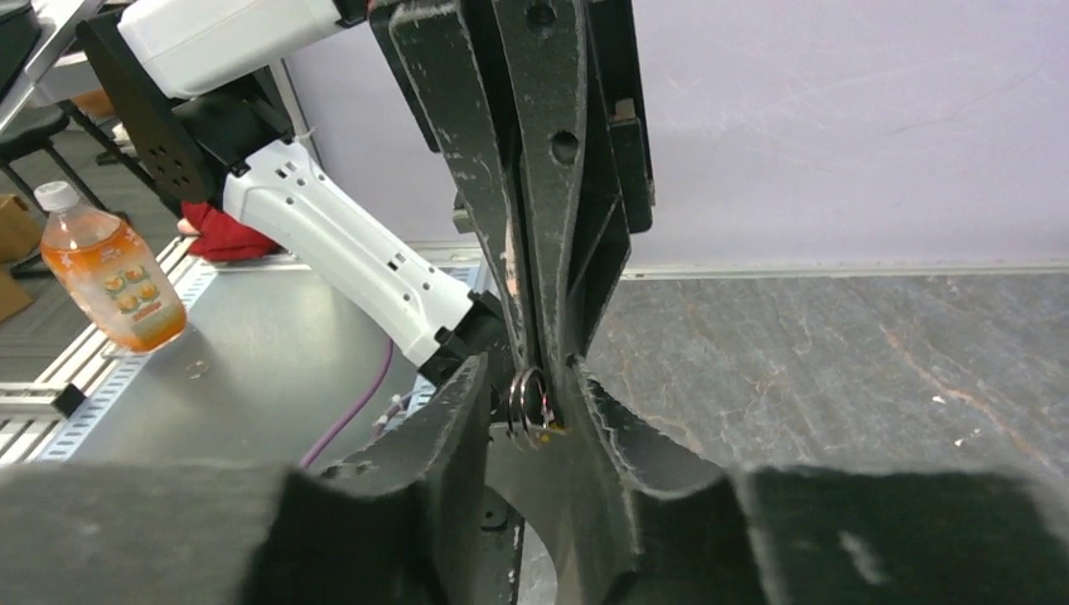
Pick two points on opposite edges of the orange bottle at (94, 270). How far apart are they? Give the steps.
True span ≈ 9.1 cm
Edges: (68, 292), (139, 236)
Span in the image = sqrt((139 - 68)^2 + (292 - 236)^2) = 90 px
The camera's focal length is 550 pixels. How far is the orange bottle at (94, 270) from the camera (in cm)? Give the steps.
Depth = focal length * true span / span in the image = 550 * 9.1 / 90 = 55.6 cm
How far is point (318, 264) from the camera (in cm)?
41.1
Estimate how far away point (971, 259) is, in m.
0.654
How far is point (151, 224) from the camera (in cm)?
231.9
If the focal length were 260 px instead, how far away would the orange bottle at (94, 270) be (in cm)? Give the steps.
Depth = focal length * true span / span in the image = 260 * 9.1 / 90 = 26.3 cm
